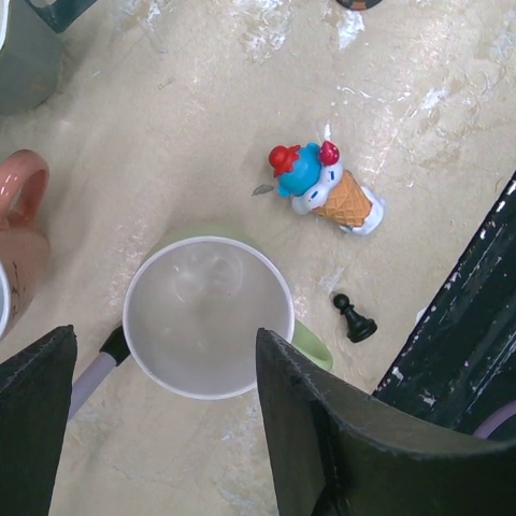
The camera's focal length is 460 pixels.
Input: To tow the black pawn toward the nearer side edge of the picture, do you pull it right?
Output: Yes.
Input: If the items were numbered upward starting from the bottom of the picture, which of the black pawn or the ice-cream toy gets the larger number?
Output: The ice-cream toy.
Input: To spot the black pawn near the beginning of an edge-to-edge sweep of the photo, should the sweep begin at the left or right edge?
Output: Right.
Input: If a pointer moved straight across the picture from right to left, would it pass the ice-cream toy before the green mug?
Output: Yes.
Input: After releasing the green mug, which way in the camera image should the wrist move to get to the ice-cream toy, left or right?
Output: Right.
